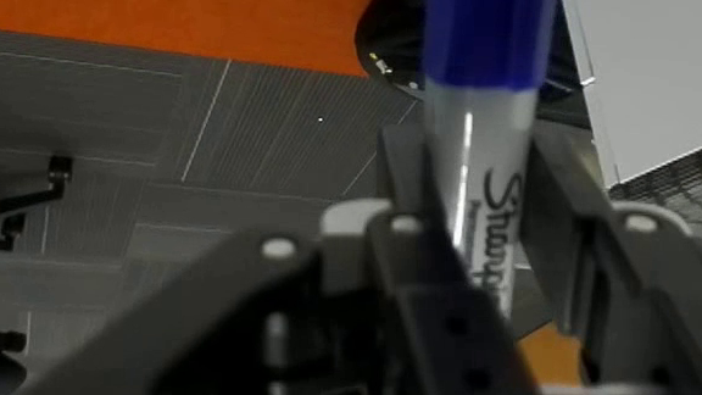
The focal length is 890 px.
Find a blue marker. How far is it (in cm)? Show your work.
Pixel: (475, 14)
Edge pixels: (426, 27), (551, 43)
Span in the image = sqrt((551 - 426)^2 + (43 - 27)^2) = 126 px
Actual span ≈ 1.9 cm
Distance from the camera = focal length * actual span / span in the image = 890 * 1.9 / 126 = 13.4 cm
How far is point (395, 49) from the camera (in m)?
1.684
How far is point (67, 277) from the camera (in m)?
3.132
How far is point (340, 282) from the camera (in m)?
0.123
